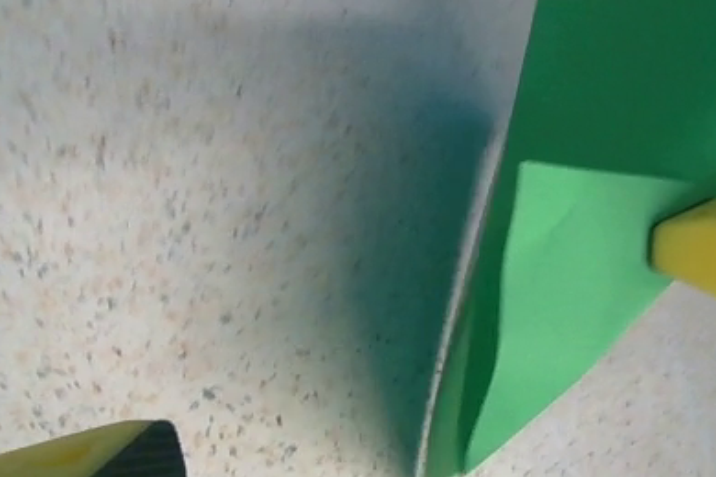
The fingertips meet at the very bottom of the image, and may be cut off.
1. How far to the left or right of where the gripper is pointing is the paper at (x=634, y=162)?
Right by 55 mm.
2. I need the approach-axis distance from the fingertips to the paper at (x=634, y=162).
142 mm.
